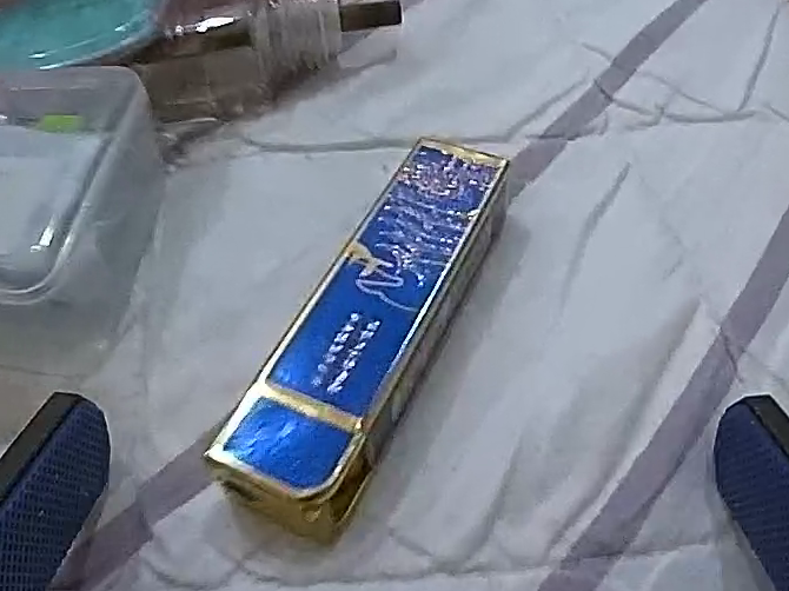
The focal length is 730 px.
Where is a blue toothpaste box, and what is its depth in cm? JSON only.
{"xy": [306, 433], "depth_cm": 10.0}
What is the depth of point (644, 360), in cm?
12.2
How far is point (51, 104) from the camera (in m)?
0.133
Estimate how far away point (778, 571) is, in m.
0.080
